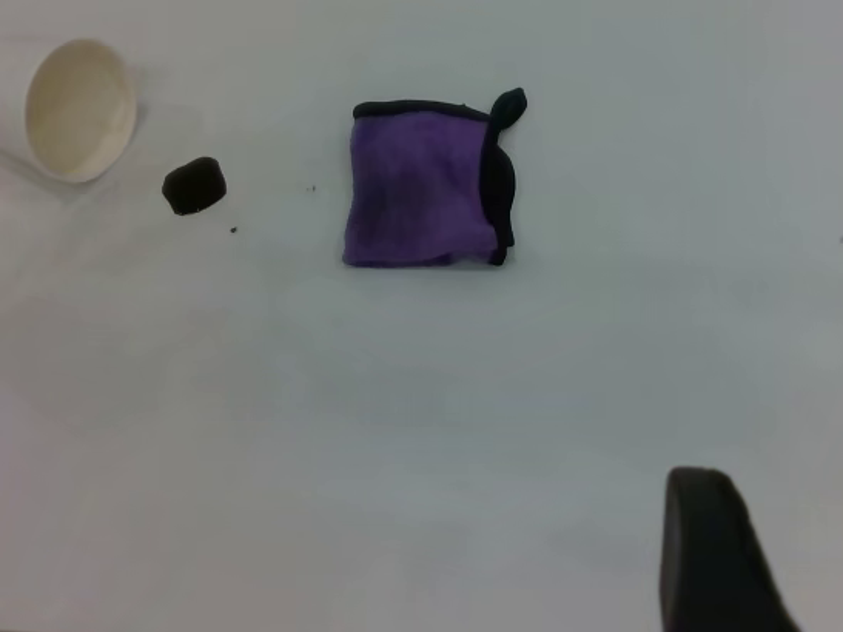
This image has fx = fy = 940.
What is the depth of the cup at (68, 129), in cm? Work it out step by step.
Real size ~ 8.6 cm
Edge pixels: (68, 42), (68, 182)
Size in the image = 182 - 42 = 140 px
Depth = focal length * real size / size in the image = 940 * 8.6 / 140 = 57.7 cm
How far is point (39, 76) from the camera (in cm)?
56.2
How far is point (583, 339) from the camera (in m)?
0.538
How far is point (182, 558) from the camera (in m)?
0.477
